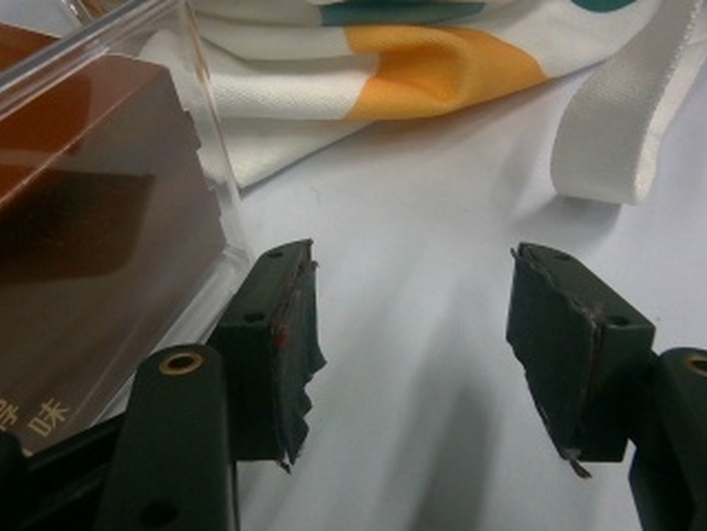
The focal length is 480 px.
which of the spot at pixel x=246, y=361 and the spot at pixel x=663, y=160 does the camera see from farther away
As for the spot at pixel x=246, y=361 and the spot at pixel x=663, y=160, the farther away is the spot at pixel x=663, y=160.
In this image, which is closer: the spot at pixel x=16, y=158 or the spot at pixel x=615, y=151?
Of the spot at pixel x=615, y=151 and the spot at pixel x=16, y=158, the one nearer the lens is the spot at pixel x=16, y=158.
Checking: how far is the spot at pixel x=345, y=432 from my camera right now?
The depth of the spot at pixel x=345, y=432 is 11.2 centimetres.
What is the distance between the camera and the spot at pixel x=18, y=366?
The camera depth at the spot at pixel x=18, y=366 is 8.3 centimetres.
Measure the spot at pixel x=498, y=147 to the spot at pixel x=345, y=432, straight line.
Measured in 3D, the distance from the spot at pixel x=498, y=147 to the spot at pixel x=345, y=432 is 11.4 centimetres.
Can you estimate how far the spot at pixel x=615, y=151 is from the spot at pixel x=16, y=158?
The 3D distance between the spot at pixel x=16, y=158 and the spot at pixel x=615, y=151 comes to 12.9 centimetres.
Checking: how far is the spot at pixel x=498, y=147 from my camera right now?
The z-distance from the camera to the spot at pixel x=498, y=147 is 17.0 centimetres.
